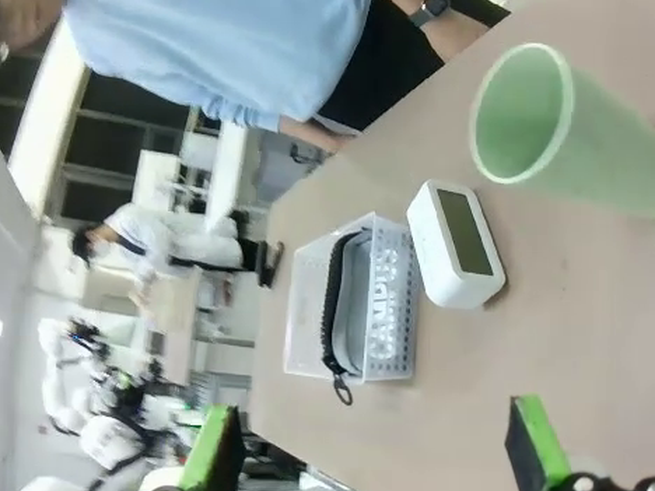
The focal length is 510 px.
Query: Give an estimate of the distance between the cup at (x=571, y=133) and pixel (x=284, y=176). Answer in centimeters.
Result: about 347.3 cm
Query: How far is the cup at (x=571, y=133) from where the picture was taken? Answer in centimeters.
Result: about 24.1 cm
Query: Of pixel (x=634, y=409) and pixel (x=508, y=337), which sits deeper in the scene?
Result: pixel (x=508, y=337)
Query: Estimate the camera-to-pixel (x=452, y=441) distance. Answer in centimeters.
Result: about 51.4 cm
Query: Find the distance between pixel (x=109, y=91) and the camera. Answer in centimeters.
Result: about 616.0 cm
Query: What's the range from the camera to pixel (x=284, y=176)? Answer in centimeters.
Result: about 365.7 cm
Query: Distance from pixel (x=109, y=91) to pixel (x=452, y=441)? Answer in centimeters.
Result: about 681.9 cm
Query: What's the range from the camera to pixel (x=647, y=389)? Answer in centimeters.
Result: about 31.5 cm
